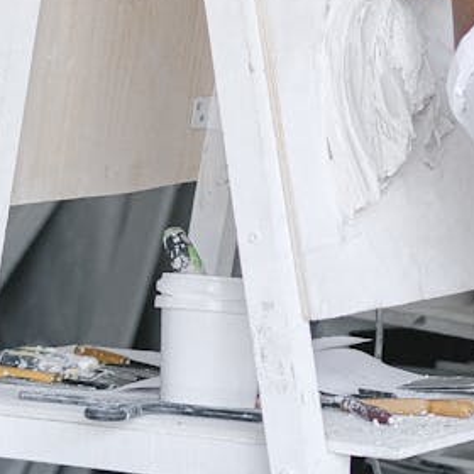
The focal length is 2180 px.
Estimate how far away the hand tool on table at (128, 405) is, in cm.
211.3
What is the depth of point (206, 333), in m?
2.127
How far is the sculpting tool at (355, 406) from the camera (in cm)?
210.4
